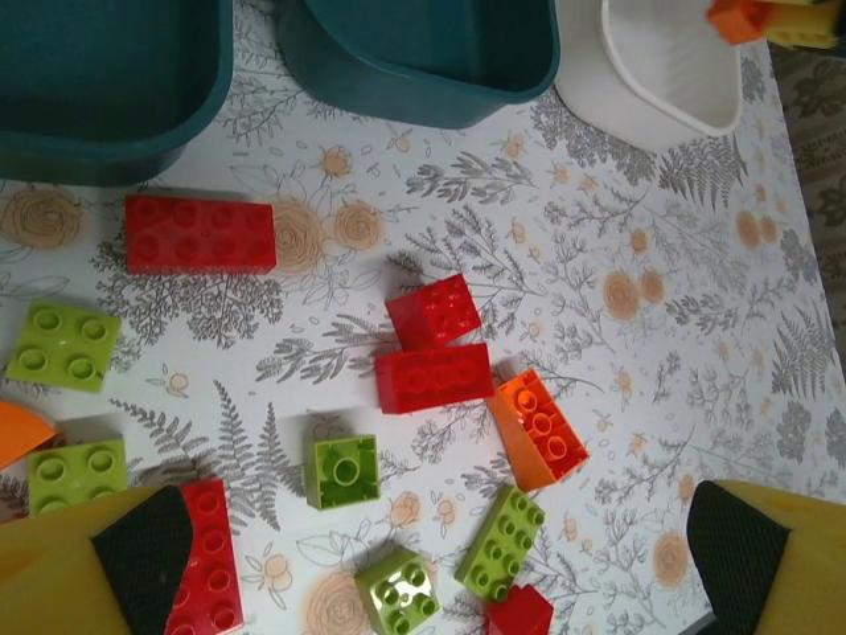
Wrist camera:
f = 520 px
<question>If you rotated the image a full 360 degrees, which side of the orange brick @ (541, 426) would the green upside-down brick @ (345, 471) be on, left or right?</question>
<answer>left</answer>
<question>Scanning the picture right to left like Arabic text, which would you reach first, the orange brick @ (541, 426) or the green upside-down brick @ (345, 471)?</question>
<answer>the orange brick</answer>
